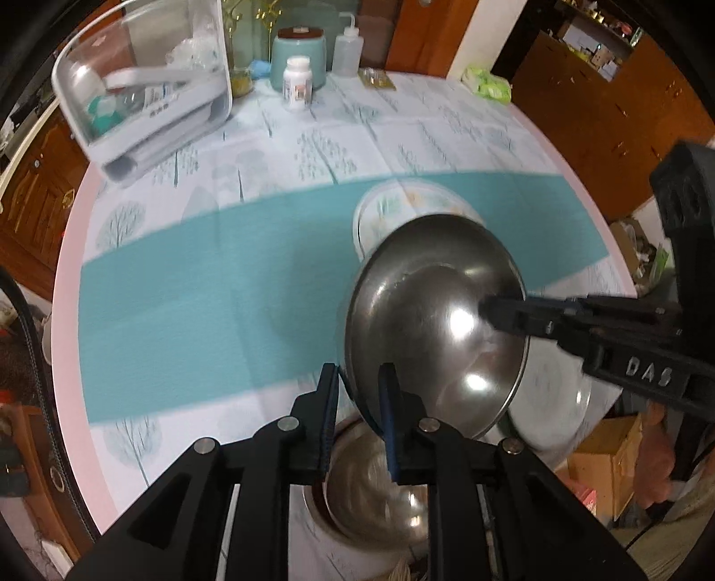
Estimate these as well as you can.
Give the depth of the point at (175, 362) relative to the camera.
23.9cm

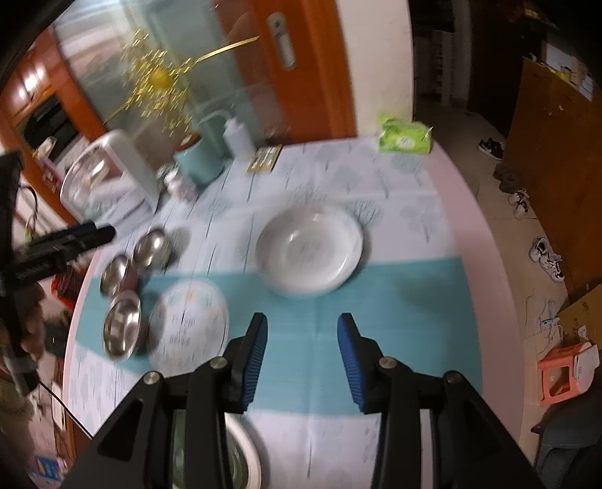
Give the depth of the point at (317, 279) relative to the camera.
35.2cm

